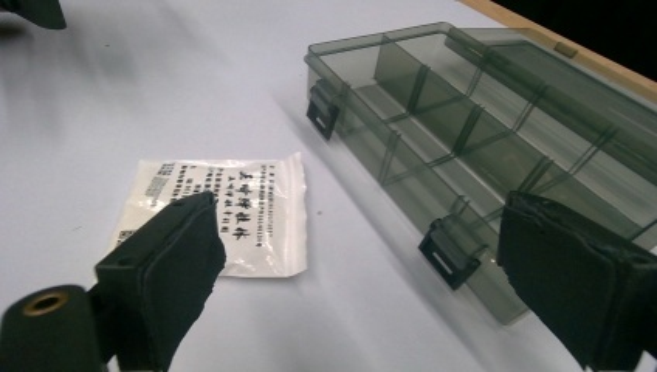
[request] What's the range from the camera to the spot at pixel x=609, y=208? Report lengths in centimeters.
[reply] Around 19.6 centimeters
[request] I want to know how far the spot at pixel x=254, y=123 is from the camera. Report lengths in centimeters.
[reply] Around 23.4 centimeters
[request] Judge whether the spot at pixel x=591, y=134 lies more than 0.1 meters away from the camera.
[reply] Yep
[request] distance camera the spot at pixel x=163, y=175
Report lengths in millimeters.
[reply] Around 195 millimeters
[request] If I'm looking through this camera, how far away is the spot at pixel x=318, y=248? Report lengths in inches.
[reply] Around 6.8 inches
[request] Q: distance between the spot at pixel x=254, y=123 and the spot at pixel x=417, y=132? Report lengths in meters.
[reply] Around 0.115 meters
